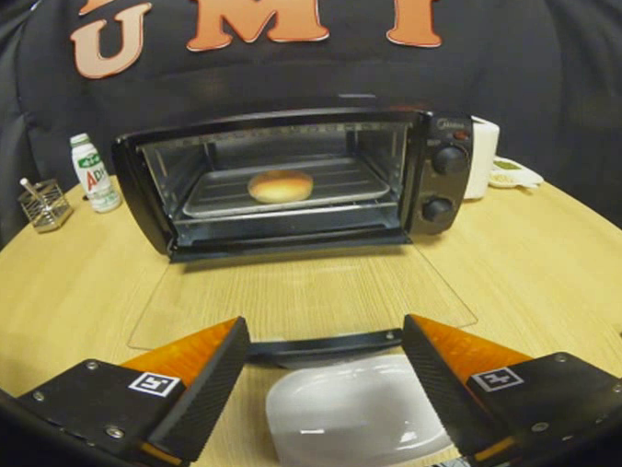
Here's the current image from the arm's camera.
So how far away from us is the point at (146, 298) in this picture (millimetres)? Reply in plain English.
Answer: The point at (146, 298) sits 277 mm from the camera.
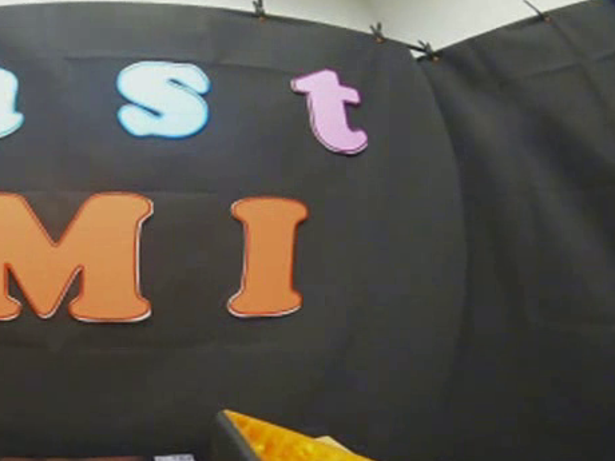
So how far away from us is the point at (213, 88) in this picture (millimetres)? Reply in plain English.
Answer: The point at (213, 88) sits 934 mm from the camera.
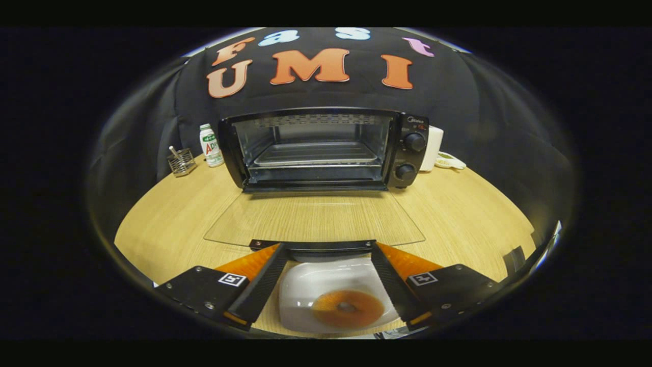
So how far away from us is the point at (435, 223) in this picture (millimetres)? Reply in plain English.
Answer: The point at (435, 223) sits 226 mm from the camera.
